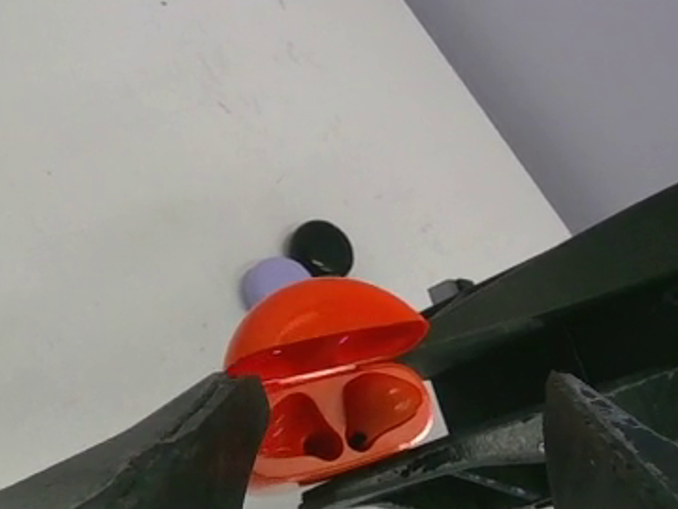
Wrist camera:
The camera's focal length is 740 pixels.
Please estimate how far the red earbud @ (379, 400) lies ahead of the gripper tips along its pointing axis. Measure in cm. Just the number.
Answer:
0.5
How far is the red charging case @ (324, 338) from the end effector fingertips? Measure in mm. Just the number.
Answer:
18
